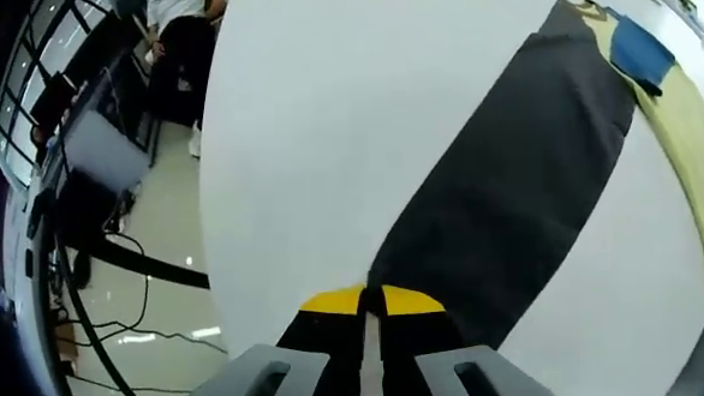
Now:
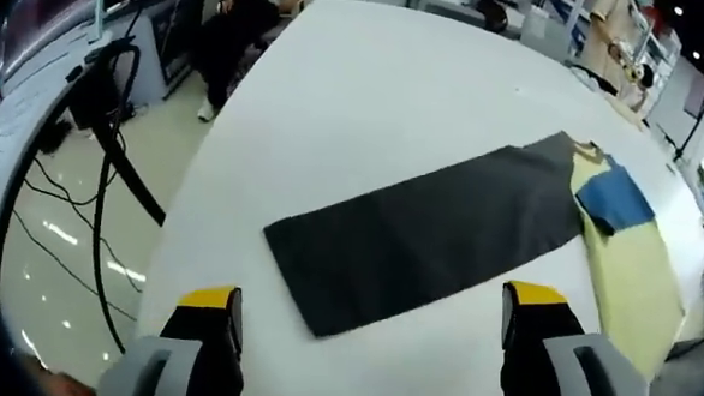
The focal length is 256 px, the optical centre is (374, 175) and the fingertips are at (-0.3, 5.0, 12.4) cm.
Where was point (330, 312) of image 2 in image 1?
[480, 334]
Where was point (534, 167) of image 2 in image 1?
[563, 48]
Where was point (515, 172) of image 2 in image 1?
[552, 61]
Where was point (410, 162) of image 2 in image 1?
[450, 101]
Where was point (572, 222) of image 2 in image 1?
[624, 94]
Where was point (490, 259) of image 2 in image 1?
[587, 176]
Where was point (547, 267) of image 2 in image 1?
[631, 155]
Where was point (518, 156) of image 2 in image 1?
[544, 42]
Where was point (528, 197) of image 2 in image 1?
[578, 84]
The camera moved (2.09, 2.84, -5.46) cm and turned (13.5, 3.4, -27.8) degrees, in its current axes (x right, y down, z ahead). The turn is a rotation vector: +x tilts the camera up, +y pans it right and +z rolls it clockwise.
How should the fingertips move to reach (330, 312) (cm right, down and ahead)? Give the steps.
Match in image 1: (480, 334)
Lens distortion: too large to triangulate
Depth by eye ≈ 14.3 cm
Right of the camera ≈ -2.7 cm
Down from the camera ≈ 8.7 cm
From the fingertips = (right, down, depth) - fingertips = (-2.7, 8.7, 14.3) - (-0.3, 5.0, 12.4) = (-2.4, 3.7, 1.9) cm
If I closed now, would that point be between the fingertips? no
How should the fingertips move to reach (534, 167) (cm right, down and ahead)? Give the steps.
Match in image 1: (563, 48)
Lens distortion: too large to triangulate
Depth by eye ≈ 26.7 cm
Right of the camera ≈ 19.5 cm
Down from the camera ≈ -0.9 cm
From the fingertips = (right, down, depth) - fingertips = (19.5, -0.9, 26.7) - (-0.3, 5.0, 12.4) = (19.8, -5.9, 14.3) cm
If I closed now, would that point be between the fingertips? no
